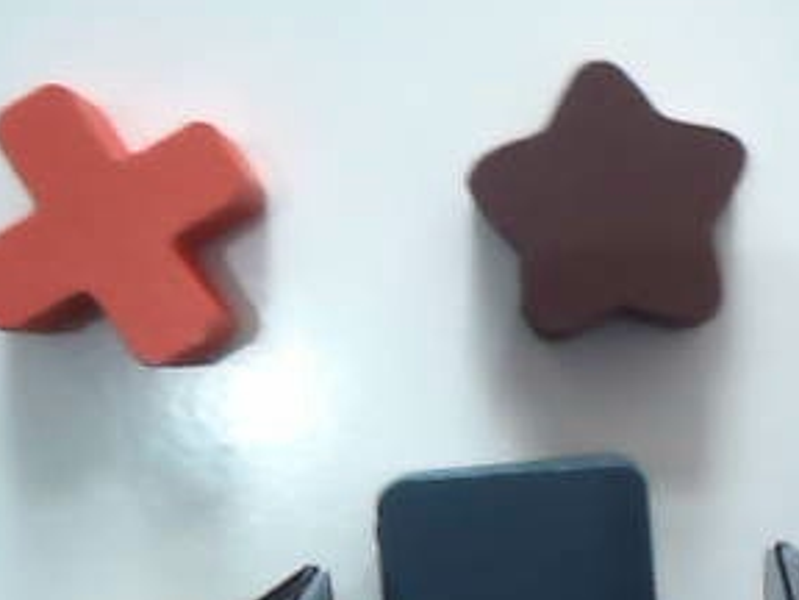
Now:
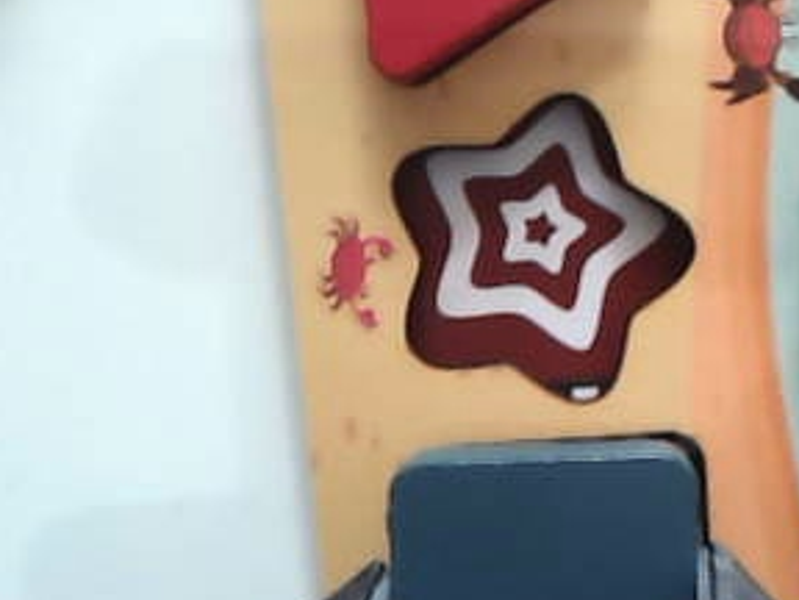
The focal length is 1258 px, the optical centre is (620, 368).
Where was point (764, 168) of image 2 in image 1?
out of view
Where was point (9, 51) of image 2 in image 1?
[704, 534]
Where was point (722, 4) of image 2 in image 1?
out of view
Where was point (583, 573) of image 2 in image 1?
out of view
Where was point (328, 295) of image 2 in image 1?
out of view
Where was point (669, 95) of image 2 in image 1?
out of view
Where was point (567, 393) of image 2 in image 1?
out of view
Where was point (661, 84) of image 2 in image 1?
out of view
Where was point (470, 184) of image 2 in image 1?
out of view
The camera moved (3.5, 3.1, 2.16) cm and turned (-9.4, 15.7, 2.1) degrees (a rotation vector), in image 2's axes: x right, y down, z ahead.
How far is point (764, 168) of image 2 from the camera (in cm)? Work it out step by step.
Same point in image 1: out of view, so can't triangulate
Depth ≈ 14.9 cm
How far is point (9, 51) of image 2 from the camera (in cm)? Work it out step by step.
Same point in image 1: (704, 534)
Lens distortion: small
Corrected for the turn = (704, 534) rotated by (9.4, -15.7, -2.1) degrees = (358, 330)
Disparity in x = 358 - 9 = 349 px
Pixels from centre = 358 - 620 = -262 px
Depth = (focal length · move right - pixels from centre · move ahead) / disparity = (1258 · 3.5 - (-262) · 2.16) / 349 = (4403 - (-565.92)) / 349 = 4968.92 / 349 = 14.2 cm
